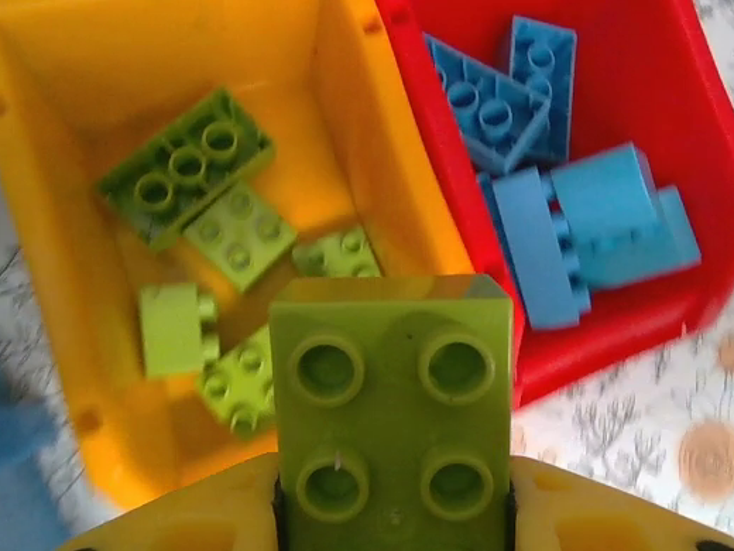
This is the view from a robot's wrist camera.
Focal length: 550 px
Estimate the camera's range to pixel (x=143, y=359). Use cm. Roughly 19.6 cm.
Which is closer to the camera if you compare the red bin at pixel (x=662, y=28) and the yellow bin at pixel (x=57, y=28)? The yellow bin.
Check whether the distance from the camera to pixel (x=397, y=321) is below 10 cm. Yes.
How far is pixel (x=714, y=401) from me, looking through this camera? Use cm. Roughly 26.9 cm.
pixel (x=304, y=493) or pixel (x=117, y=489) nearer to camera Pixel (x=304, y=493).
